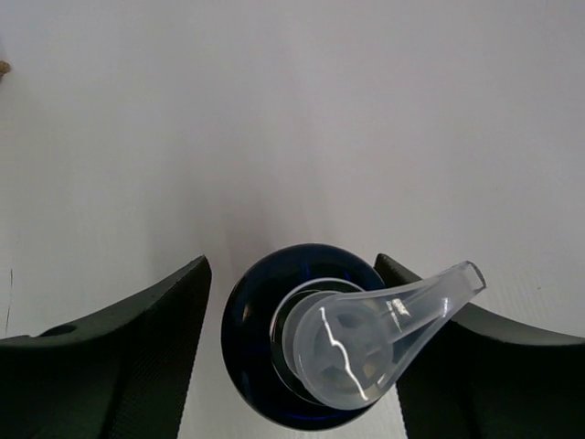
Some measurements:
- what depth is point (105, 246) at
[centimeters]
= 24.1
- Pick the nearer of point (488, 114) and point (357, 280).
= point (357, 280)
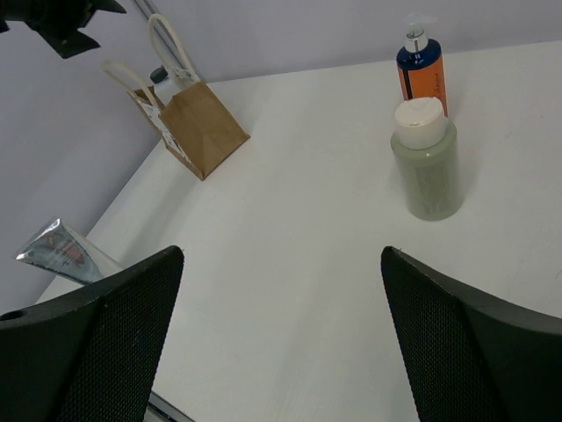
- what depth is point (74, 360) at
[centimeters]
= 7.7
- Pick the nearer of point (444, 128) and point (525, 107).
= point (444, 128)
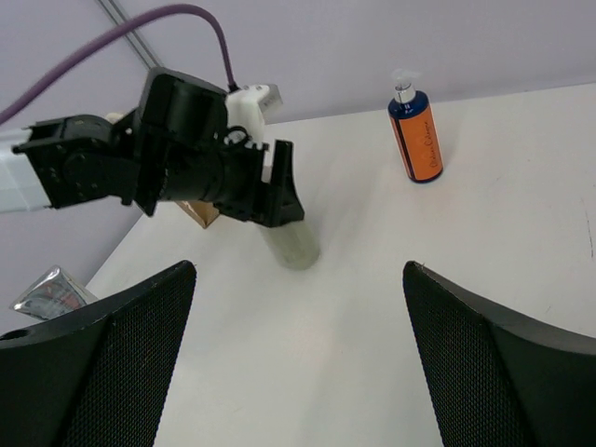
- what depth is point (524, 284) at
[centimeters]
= 40.5
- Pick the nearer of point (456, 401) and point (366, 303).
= point (456, 401)
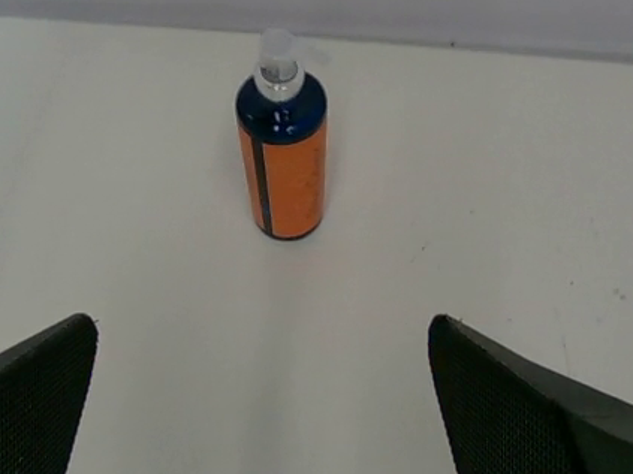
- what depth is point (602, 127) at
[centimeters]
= 51.1
